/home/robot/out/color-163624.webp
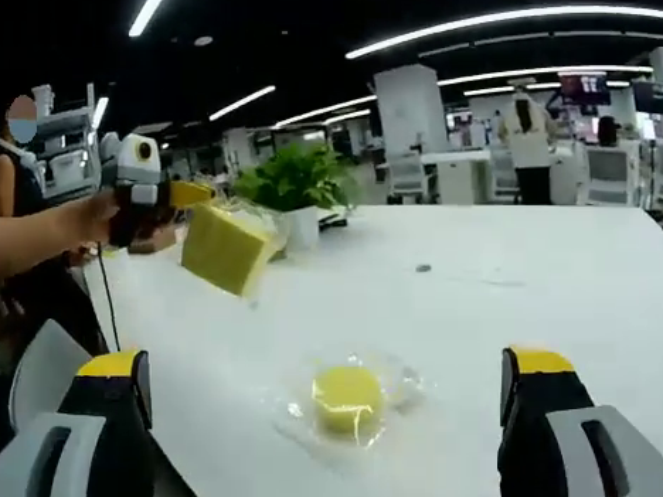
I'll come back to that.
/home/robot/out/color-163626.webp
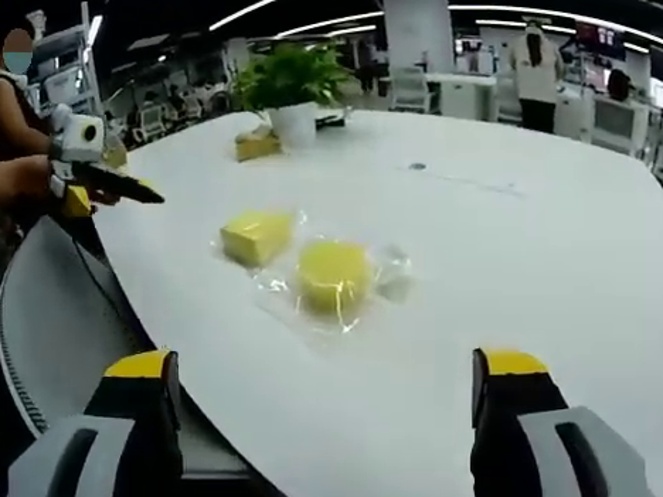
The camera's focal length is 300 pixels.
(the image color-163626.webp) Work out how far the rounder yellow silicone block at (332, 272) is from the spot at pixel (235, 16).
595 centimetres

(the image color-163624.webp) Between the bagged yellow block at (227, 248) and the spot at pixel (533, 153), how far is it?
Around 274 centimetres, point to point.

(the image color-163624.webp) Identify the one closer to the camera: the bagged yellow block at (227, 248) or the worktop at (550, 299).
That's the bagged yellow block.

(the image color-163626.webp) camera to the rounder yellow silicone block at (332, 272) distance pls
It's 32 centimetres away.

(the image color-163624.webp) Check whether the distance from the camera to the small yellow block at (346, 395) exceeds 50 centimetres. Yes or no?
no

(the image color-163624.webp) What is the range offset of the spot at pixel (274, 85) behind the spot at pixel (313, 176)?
The spot at pixel (274, 85) sits 398 centimetres further back.

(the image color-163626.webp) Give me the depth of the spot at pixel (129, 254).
47 centimetres or so.

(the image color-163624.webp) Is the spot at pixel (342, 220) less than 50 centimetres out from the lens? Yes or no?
no

